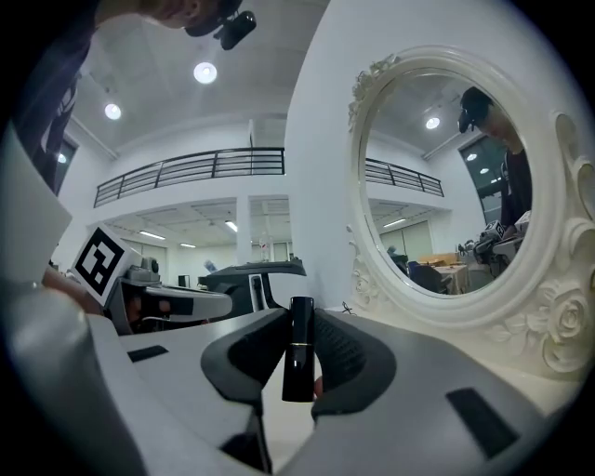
<question>Could you work out the distance between the spot at pixel [181, 214] and the black lipstick at pixel [298, 364] (m)?</question>
<answer>4.42</answer>
<question>Could you work out the distance between the spot at pixel [279, 194] and the spot at pixel [298, 276] (m)?</question>
<answer>2.10</answer>
<question>Could you work out the distance between the spot at pixel [244, 181] and the spot at pixel [237, 184] (m)?</question>
<answer>0.15</answer>
